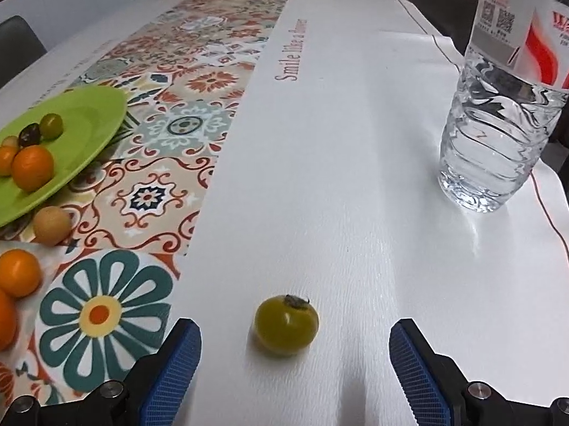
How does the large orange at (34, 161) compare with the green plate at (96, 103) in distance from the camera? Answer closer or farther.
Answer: closer
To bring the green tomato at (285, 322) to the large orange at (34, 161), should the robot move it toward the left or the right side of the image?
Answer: left
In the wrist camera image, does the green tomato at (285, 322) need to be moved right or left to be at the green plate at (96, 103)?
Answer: left
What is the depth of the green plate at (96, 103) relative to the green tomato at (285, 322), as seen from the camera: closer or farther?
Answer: farther
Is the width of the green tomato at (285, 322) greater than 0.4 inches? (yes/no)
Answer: yes
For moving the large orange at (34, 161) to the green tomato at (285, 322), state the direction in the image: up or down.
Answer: down
